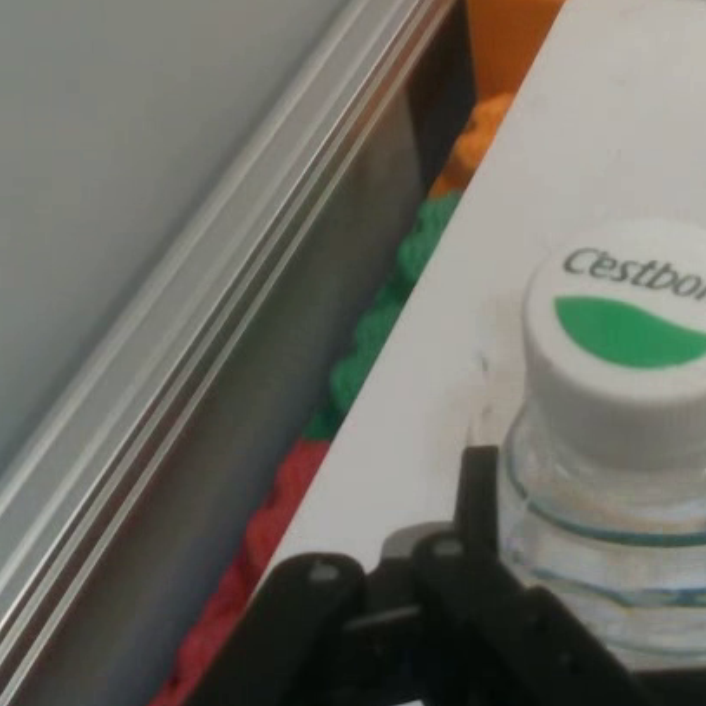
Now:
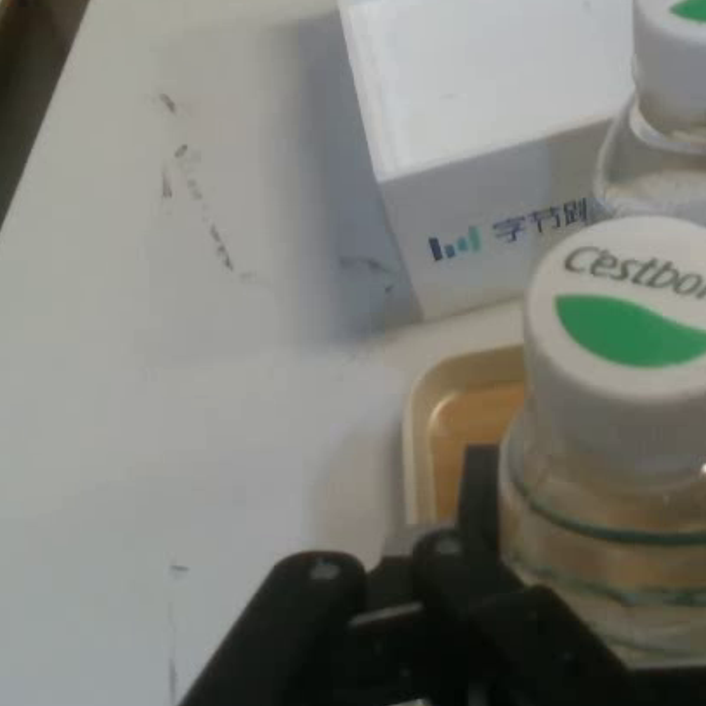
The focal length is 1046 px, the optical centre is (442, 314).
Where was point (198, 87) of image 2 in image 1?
[509, 358]
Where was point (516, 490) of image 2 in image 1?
moved
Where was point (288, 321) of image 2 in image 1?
hidden
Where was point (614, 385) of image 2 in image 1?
moved
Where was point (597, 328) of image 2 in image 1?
moved
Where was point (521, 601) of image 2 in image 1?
on the gripper
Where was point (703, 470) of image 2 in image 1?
moved
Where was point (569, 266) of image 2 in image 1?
moved
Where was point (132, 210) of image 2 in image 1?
[438, 456]
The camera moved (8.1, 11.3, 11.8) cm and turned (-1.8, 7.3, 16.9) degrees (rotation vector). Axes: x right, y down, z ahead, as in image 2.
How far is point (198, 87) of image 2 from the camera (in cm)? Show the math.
Same point in image 1: (509, 358)
Lens distortion: small
With the camera's turn undone = (509, 358) rotated by (1.8, -7.3, -16.9) degrees = (383, 324)
Shift in y = 324 - 87 = 237 px
Pixels from centre = 324 - 314 = 10 px
Depth = (focal length × move down - pixels from centre × move ahead) / shift = (1046 × 11.3 - 10 × 11.8) / 237 = (11819.8 - 118) / 237 = 11701.8 / 237 = 49.4 cm
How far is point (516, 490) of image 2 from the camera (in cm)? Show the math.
Same point in image 1: it moved, so can't triangulate
Depth ≈ 16.0 cm
